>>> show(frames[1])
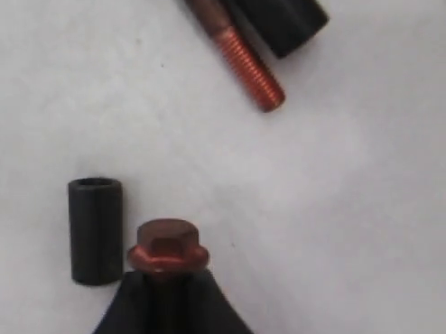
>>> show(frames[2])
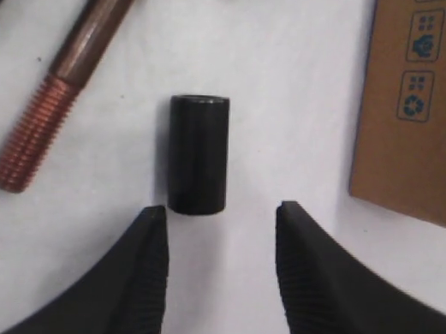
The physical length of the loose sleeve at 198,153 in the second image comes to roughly 1.4 inches.
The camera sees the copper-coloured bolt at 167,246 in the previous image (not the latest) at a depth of 3.8 inches.
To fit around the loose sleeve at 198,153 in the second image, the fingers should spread 0.7 inches.
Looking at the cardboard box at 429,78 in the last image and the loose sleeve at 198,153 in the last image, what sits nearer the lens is the loose sleeve.
